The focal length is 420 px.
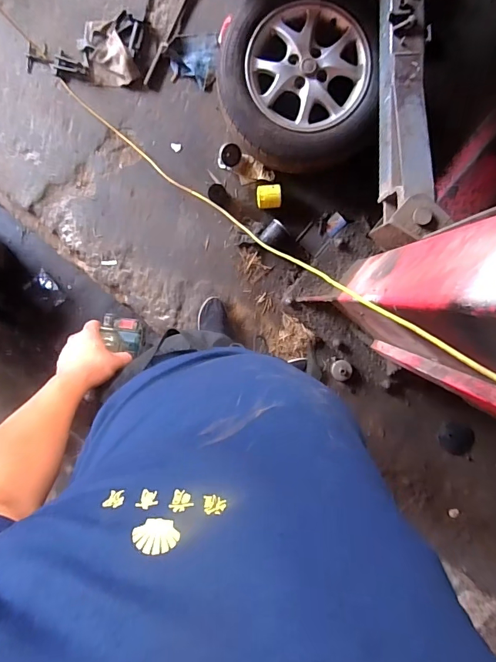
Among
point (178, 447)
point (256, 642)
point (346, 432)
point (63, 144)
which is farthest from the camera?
point (63, 144)

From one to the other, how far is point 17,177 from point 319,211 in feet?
3.605

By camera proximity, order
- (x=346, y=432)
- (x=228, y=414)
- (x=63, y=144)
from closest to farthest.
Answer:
1. (x=228, y=414)
2. (x=346, y=432)
3. (x=63, y=144)

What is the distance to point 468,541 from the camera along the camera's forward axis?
156.9cm

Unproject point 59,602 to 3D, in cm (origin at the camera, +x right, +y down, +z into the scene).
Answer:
(-8.4, 12.1, 18.6)

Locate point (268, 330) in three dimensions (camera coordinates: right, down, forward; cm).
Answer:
(7.5, -0.1, 154.0)

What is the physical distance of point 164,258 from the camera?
1.532 meters

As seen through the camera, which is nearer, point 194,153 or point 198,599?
point 198,599

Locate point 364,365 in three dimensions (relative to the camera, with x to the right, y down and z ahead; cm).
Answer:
(42.7, 12.8, 152.7)

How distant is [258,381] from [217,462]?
16.1cm

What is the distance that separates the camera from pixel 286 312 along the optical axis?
4.995ft

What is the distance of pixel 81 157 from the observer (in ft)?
4.947

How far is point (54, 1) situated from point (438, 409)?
78.53 inches

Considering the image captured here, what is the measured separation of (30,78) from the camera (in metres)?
1.480

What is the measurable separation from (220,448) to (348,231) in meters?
1.308

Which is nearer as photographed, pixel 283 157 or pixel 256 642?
pixel 256 642

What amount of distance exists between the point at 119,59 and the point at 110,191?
43.4 cm

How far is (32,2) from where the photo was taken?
4.775 feet

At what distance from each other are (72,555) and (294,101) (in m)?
1.388

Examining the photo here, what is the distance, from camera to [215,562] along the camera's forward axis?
0.695 ft

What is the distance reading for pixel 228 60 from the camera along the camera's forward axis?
127.4cm

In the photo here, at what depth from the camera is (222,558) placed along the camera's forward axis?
0.214 m

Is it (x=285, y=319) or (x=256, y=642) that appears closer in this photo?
(x=256, y=642)
